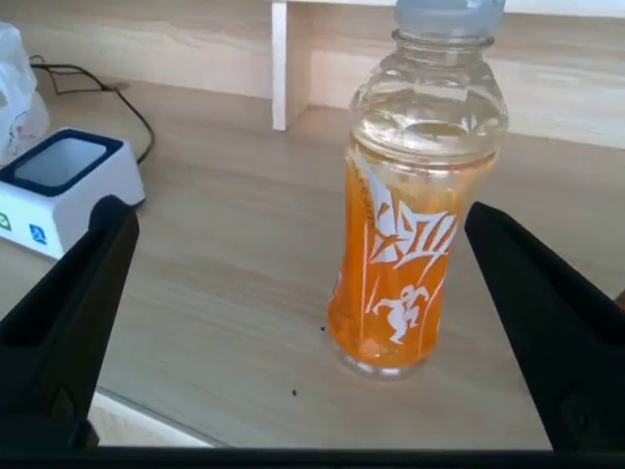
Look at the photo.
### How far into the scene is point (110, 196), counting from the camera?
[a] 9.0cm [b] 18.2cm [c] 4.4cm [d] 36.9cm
[d] 36.9cm

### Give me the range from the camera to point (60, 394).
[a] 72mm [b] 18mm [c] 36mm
[a] 72mm

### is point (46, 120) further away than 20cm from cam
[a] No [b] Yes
[b] Yes

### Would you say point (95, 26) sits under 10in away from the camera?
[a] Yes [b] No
[b] No

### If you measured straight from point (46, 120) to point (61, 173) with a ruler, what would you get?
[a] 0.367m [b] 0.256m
[b] 0.256m

